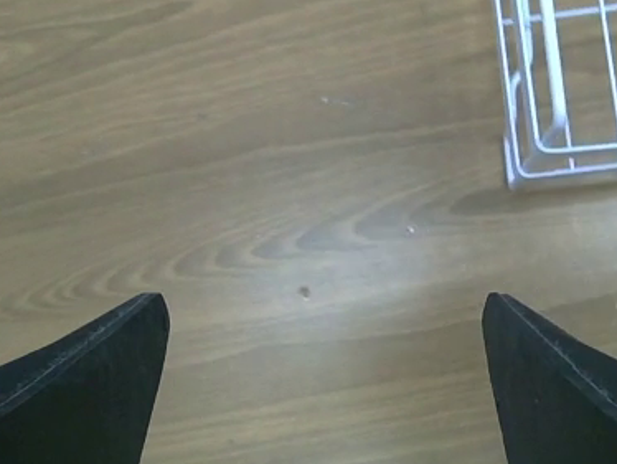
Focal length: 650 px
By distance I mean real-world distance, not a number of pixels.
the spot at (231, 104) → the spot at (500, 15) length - 17 centimetres
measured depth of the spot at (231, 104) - 40 centimetres
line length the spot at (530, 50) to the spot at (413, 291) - 16 centimetres
